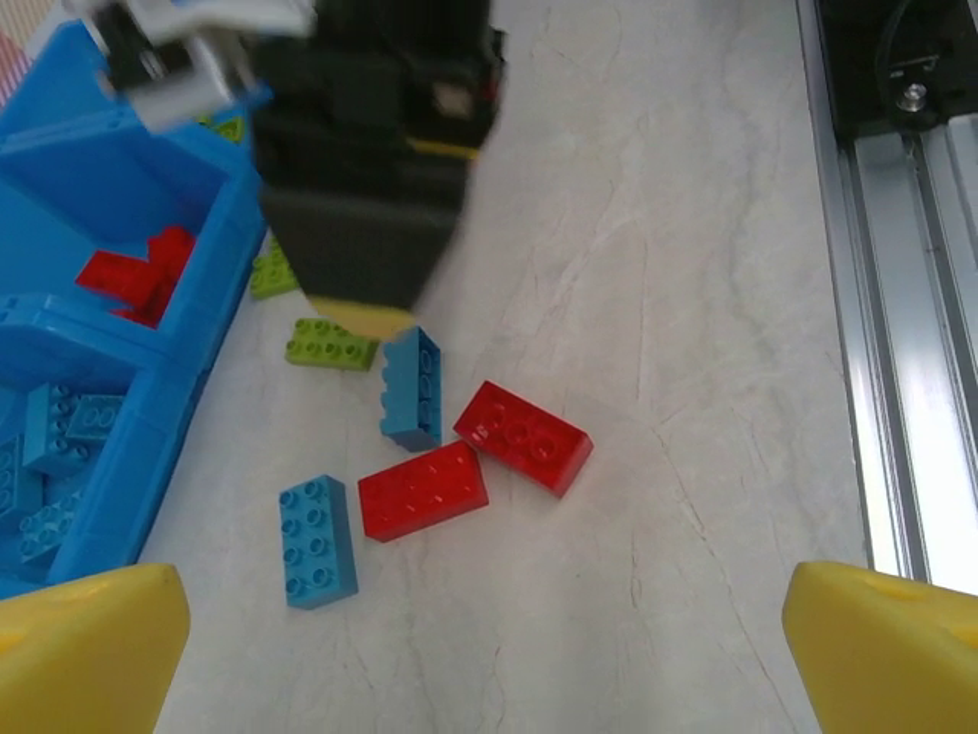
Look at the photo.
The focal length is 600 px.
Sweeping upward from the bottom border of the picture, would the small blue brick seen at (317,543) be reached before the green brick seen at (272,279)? yes
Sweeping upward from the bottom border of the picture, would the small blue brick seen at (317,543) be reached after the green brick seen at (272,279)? no
